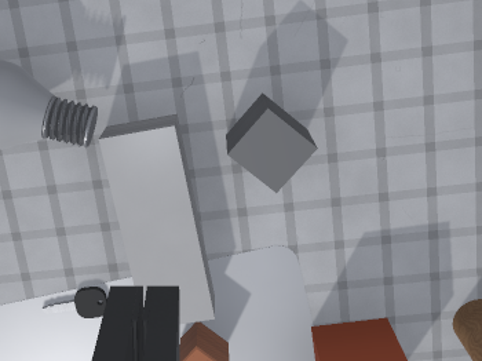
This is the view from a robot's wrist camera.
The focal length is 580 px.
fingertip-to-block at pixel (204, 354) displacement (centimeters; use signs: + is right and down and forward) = +1.9, +15.5, +18.9
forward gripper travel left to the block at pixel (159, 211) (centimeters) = 19.2
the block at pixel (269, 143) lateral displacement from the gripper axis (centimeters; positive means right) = +5.5
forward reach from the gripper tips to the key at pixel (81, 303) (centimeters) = 21.7
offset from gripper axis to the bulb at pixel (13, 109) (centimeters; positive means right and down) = -8.6, -1.0
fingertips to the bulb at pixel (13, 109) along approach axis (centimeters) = 17.5
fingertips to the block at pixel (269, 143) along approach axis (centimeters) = 17.9
